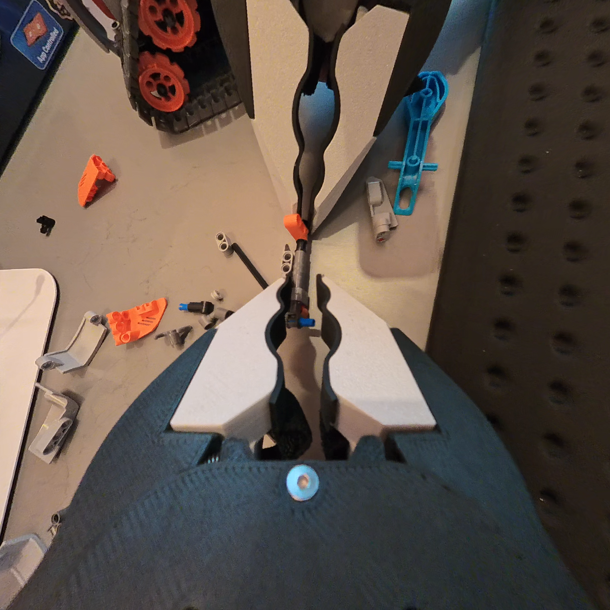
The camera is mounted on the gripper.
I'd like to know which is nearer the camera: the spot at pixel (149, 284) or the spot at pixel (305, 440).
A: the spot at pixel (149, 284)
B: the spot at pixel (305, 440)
B
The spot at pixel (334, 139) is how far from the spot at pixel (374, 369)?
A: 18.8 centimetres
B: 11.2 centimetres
B
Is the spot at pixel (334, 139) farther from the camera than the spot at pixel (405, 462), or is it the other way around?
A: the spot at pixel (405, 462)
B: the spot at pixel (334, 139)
B
